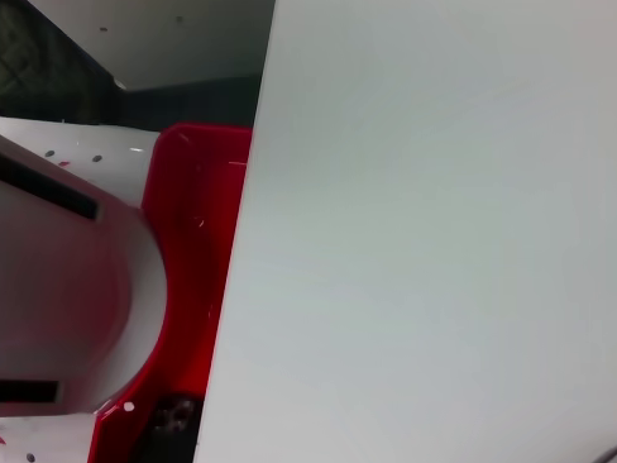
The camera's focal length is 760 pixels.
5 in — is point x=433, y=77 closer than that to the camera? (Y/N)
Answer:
N
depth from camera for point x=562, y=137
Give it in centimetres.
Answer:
Approx. 23.0 cm
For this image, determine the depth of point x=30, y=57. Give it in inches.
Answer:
Approx. 38.4 in
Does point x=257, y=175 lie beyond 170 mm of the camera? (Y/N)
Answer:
Y
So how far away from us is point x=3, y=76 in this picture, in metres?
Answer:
Approx. 0.998 m
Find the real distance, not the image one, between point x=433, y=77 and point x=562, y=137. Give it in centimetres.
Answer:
Approx. 4.4 cm
